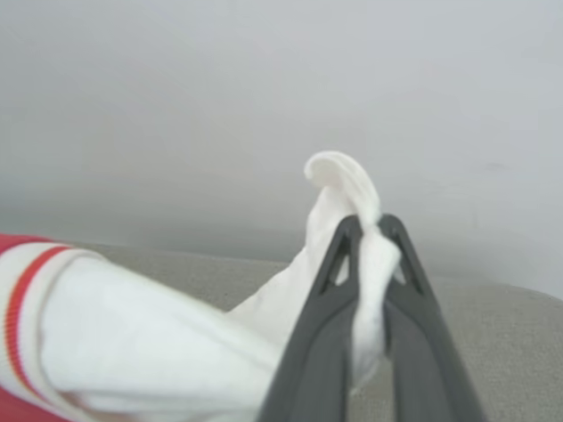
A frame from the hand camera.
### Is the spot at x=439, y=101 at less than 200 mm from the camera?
No.

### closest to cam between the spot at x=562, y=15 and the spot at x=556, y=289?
The spot at x=562, y=15.

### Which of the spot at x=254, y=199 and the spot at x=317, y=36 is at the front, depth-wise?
The spot at x=317, y=36.

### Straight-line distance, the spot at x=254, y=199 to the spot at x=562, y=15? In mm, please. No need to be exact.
Approximately 402 mm.

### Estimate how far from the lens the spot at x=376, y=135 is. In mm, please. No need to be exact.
Approximately 485 mm.

